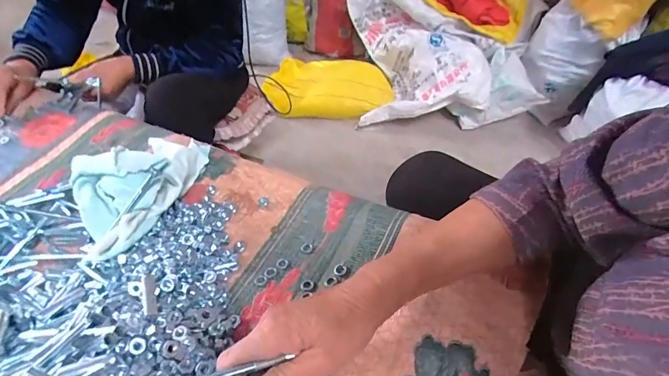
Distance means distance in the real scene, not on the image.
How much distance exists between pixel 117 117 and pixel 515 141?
127.1 centimetres

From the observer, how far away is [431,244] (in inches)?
12.90

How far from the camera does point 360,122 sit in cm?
149.3

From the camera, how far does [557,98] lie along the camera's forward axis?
4.917 ft

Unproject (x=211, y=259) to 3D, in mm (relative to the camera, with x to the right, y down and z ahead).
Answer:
(-136, 79, 418)

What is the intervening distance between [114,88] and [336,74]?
0.955m

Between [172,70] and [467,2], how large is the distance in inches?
53.33

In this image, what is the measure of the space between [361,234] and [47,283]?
34.9 centimetres

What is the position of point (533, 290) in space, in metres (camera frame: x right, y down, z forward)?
(0.204, 0.105, 0.386)

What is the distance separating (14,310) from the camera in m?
0.376

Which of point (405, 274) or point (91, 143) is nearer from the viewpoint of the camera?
point (405, 274)

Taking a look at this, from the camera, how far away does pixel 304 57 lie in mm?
2027

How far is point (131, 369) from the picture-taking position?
323 millimetres

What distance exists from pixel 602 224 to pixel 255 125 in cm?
96.0

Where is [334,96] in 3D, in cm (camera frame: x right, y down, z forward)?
(0.1, -37.3, 153.8)

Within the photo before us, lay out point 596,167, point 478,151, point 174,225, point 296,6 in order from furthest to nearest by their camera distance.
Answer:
point 296,6 > point 478,151 > point 174,225 > point 596,167

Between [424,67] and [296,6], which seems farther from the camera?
[296,6]

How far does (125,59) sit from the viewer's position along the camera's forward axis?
749 millimetres

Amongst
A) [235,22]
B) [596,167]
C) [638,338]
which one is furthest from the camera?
[235,22]

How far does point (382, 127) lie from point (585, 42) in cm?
84.1

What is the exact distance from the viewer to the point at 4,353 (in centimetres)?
34.6

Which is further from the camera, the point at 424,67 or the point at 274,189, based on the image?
the point at 424,67

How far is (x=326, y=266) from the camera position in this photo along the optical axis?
41.0cm
